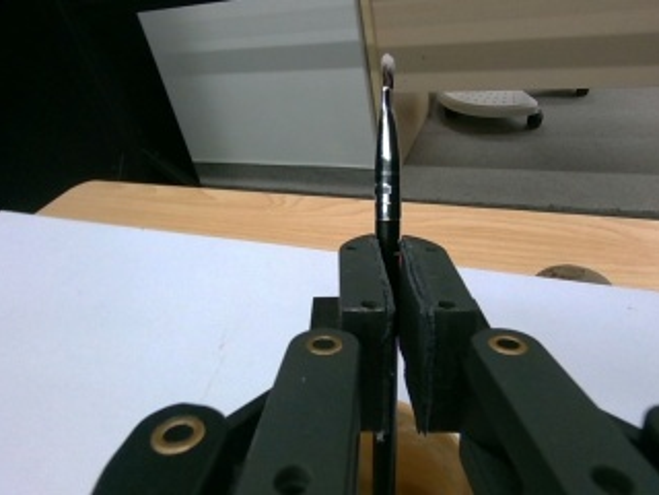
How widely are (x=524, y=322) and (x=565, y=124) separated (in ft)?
5.507

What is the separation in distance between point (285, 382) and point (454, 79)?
1349mm

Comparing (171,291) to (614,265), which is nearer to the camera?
(614,265)

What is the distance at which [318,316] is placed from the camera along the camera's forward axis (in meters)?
0.090

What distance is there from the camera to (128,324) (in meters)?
0.310

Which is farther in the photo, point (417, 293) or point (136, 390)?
point (136, 390)

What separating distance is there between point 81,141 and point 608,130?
1.764 metres

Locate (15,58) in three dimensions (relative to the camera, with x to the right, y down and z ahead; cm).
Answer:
(-83.2, -50.1, 121.8)

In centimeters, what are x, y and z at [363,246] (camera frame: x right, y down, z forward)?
(0.8, 0.0, 10.8)

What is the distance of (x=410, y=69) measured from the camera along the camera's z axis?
1.287 metres

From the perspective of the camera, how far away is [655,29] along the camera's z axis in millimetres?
1004

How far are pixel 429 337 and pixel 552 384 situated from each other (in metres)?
0.021

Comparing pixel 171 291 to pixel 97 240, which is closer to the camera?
pixel 171 291

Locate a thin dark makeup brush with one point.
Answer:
(386, 155)

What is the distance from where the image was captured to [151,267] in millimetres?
358

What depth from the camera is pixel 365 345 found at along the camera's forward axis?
0.079 metres

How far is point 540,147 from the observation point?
154.9 cm

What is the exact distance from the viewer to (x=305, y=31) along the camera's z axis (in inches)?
51.11
